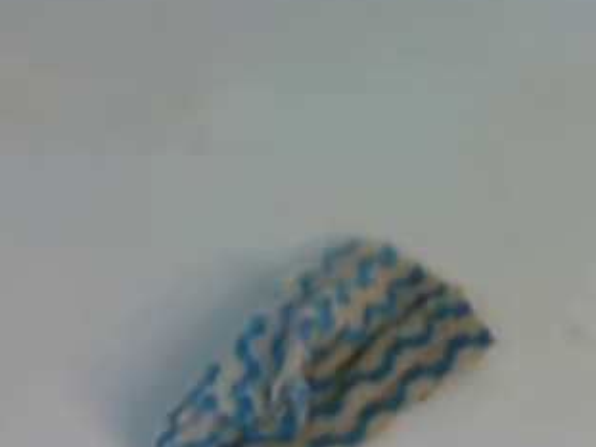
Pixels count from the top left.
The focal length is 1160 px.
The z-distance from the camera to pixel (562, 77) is 53.9 cm.
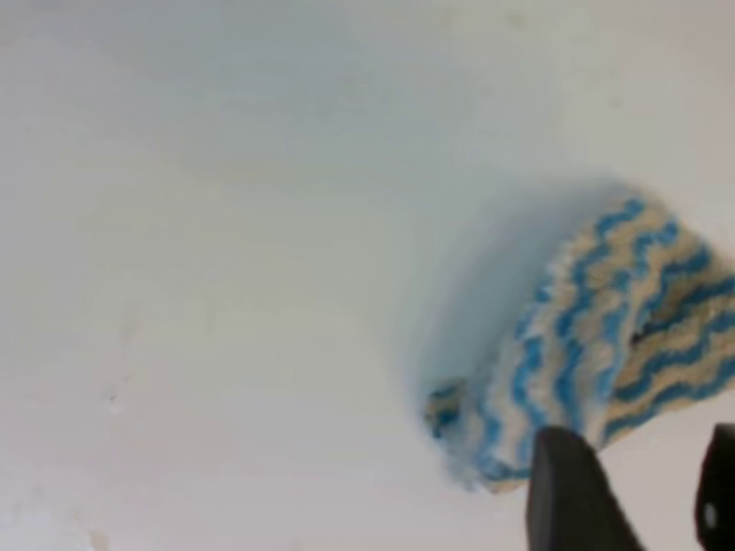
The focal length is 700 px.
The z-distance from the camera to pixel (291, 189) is 28.9 cm.
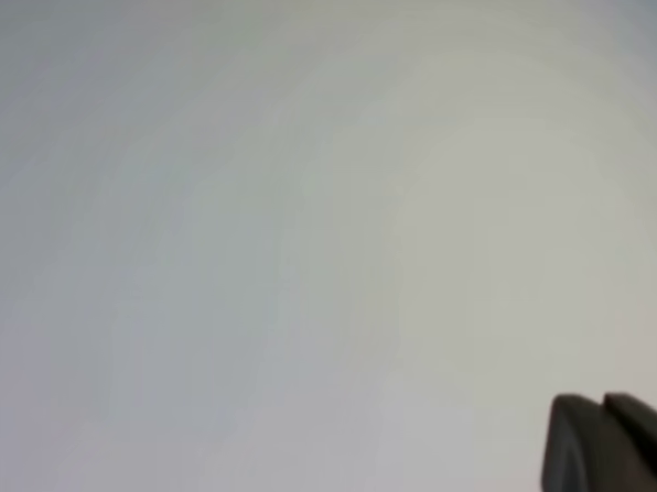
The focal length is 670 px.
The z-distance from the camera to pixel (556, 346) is 52.2 cm.
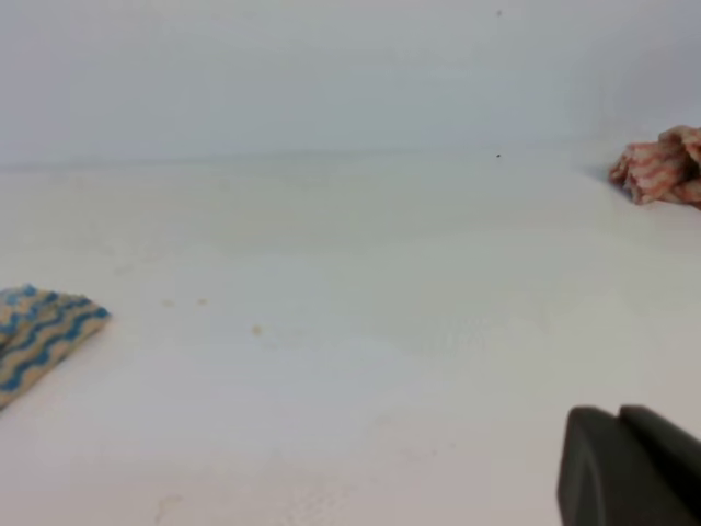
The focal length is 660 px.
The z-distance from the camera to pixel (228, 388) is 35.8 cm.
